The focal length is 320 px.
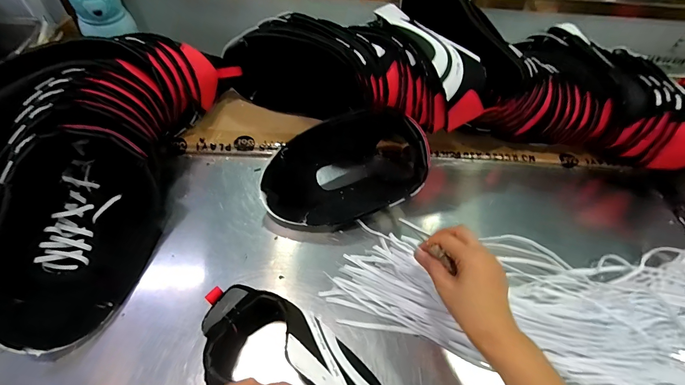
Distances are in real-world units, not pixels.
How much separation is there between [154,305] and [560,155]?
70.5 cm

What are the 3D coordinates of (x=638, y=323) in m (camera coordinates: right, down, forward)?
(0.388, 0.171, 0.424)

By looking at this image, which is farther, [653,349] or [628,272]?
[628,272]

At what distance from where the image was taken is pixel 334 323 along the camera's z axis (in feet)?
1.31

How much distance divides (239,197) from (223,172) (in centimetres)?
6.2

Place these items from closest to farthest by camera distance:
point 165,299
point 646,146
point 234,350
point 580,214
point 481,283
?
1. point 481,283
2. point 234,350
3. point 165,299
4. point 646,146
5. point 580,214

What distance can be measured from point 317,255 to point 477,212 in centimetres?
25.7

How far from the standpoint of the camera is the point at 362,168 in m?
0.55

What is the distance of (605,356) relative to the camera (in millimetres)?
396

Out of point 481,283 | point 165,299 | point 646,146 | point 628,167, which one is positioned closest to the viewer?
point 481,283

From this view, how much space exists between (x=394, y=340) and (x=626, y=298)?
0.33 metres

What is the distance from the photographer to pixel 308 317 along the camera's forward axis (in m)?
0.36

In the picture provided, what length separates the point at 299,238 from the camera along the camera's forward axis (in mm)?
467

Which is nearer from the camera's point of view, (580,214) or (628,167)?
(628,167)

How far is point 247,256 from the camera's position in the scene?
448mm

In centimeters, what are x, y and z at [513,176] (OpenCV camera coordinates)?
(34.7, -3.2, 65.7)

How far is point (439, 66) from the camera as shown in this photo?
46.4cm

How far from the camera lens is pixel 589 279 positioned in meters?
0.46

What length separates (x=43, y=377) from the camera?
35.1cm

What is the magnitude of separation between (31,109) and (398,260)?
477mm

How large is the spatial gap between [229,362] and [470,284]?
0.879ft

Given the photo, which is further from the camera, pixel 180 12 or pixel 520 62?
pixel 180 12

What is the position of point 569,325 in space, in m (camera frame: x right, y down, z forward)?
(0.289, 0.169, 0.413)
